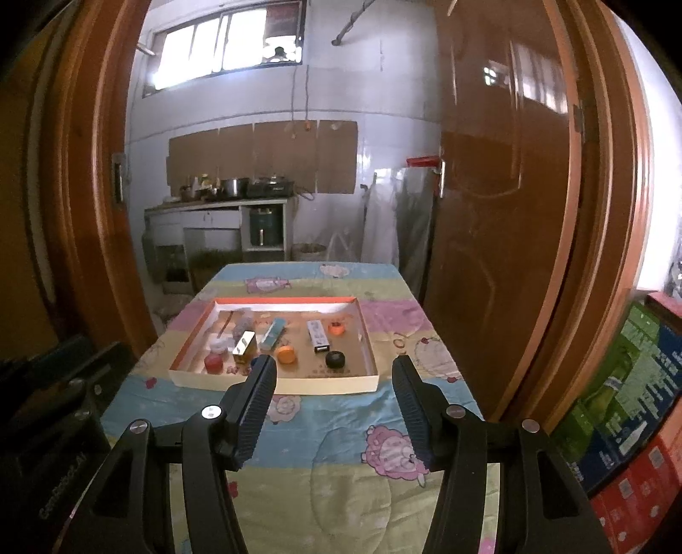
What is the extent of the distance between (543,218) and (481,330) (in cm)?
41.8

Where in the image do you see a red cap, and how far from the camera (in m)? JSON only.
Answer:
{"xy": [213, 362], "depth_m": 0.370}

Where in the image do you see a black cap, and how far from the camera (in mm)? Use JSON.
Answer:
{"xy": [334, 359], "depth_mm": 390}

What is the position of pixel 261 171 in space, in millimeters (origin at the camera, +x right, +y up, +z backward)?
(-646, 1058, -2074)

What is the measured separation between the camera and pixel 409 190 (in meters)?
1.91

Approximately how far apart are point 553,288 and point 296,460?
1.914 feet

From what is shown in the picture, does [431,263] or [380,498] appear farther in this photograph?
[431,263]

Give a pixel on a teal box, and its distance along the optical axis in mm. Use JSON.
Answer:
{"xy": [272, 332], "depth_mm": 443}

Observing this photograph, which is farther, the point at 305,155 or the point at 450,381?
the point at 305,155

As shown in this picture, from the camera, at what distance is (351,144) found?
2017mm

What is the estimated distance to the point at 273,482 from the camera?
218 mm

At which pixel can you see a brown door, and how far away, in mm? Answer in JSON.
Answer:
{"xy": [503, 213], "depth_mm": 612}

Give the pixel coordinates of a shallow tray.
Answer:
(282, 385)

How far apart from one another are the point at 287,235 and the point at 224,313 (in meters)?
1.50

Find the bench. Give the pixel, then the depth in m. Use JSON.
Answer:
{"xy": [324, 430], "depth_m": 0.286}

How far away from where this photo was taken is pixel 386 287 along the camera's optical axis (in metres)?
0.67

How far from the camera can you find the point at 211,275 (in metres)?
1.95

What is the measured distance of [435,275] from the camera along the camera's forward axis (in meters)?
1.22

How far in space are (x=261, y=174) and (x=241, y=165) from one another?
0.22 m

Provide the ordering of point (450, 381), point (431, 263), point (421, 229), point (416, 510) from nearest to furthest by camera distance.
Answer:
point (416, 510)
point (450, 381)
point (431, 263)
point (421, 229)

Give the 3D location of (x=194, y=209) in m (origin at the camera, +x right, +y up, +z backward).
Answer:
(-1.043, 0.610, -1.680)

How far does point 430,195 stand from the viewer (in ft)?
4.32

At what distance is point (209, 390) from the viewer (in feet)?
1.08
